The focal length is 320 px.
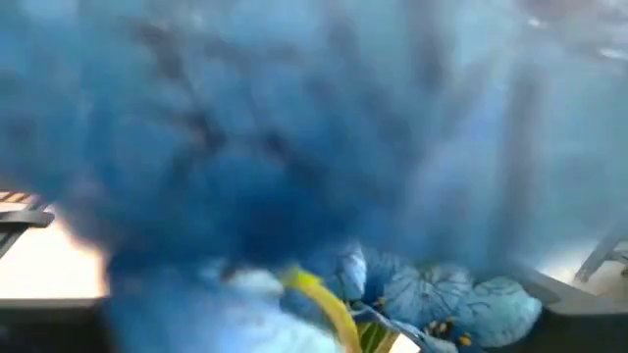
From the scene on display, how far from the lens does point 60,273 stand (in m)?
0.339

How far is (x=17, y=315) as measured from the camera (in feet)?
0.115

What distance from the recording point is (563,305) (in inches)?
2.24

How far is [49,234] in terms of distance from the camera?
1.263ft

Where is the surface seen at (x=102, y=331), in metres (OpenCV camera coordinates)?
(-0.024, 0.018, 0.036)

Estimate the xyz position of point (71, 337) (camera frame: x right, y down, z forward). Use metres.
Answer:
(-0.028, 0.018, 0.035)

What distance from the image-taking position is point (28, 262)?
1.123 ft

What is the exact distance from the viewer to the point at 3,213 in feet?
1.294

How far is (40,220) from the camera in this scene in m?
0.398

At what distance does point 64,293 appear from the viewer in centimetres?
32.0

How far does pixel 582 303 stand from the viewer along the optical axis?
0.057m
